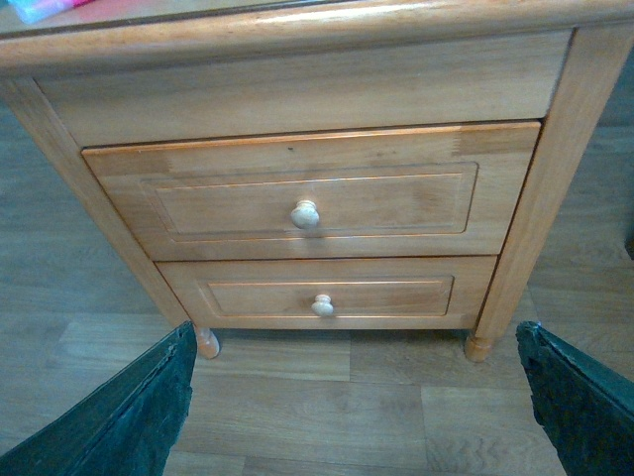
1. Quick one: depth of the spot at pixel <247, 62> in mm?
268 mm.
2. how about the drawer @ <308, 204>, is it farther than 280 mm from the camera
Yes.
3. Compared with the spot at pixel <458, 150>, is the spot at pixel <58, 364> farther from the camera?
Yes.
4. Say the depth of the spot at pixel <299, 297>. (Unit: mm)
474 mm.
